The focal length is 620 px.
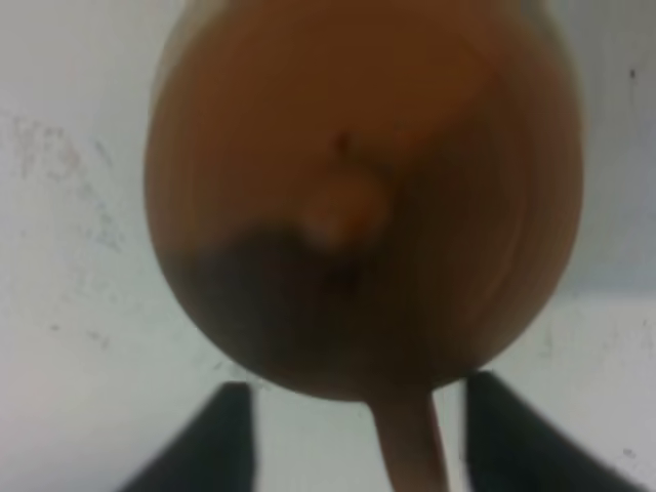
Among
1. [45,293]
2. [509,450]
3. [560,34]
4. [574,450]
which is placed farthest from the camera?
[45,293]

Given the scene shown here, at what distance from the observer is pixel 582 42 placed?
0.503 feet

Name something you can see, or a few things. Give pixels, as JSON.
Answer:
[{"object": "teapot", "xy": [360, 186]}]

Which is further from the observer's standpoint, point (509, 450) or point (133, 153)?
point (133, 153)

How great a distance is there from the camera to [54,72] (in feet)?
0.55

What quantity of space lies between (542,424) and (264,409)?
0.363 feet

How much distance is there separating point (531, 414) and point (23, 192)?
0.482 ft

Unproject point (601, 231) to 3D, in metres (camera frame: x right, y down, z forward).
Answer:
(0.072, -0.004, 0.167)

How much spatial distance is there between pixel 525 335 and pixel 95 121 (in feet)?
0.43

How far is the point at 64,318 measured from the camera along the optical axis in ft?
0.61

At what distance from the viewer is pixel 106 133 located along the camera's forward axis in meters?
0.17

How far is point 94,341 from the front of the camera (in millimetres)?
189

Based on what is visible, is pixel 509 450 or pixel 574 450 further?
pixel 509 450

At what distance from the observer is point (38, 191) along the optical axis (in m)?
0.18

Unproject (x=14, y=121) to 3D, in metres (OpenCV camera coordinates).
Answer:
(-0.086, -0.034, 0.172)

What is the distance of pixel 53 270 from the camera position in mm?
183

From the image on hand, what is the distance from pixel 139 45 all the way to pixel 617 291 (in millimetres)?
143

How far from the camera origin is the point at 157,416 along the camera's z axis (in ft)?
0.64
